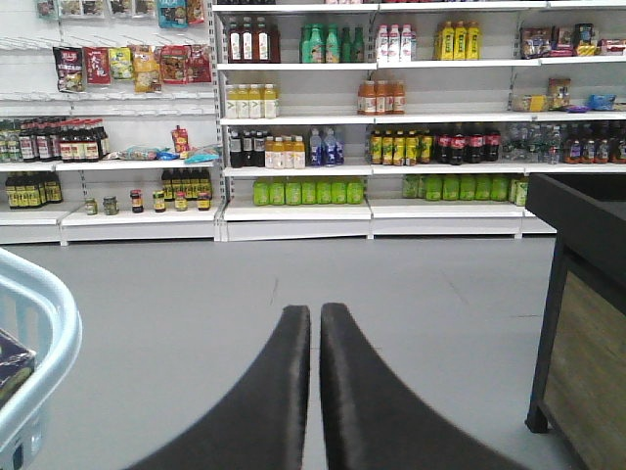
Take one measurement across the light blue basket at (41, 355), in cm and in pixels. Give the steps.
Real span ≈ 11.5 cm
Edge pixels: (41, 268), (41, 446)
Span in pixels = 446 - 268 = 178 px
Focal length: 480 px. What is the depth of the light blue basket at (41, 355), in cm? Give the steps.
Distance from the camera = focal length * real span / span in pixels = 480 * 11.5 / 178 = 31.0 cm
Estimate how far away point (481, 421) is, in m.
1.441
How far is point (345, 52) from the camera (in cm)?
283.3
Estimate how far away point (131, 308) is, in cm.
213.7
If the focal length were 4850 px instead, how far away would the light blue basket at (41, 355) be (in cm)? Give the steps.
Distance from the camera = focal length * real span / span in pixels = 4850 * 11.5 / 178 = 313.3 cm
